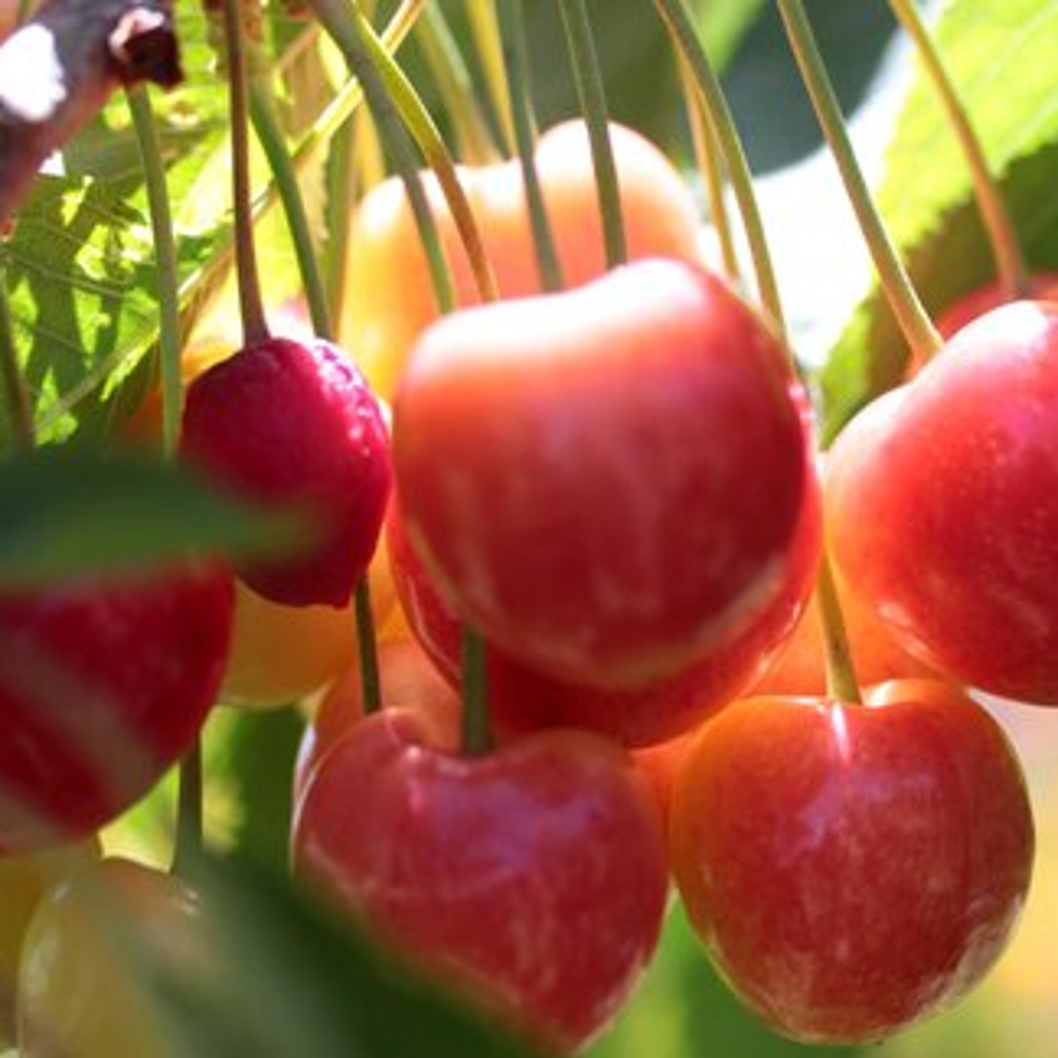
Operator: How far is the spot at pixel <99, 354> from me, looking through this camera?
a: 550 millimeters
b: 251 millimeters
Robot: b: 251 millimeters
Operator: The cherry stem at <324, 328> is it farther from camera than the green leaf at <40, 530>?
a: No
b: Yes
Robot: b: Yes
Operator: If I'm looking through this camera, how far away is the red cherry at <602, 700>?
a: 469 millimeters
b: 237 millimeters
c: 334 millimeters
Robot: b: 237 millimeters
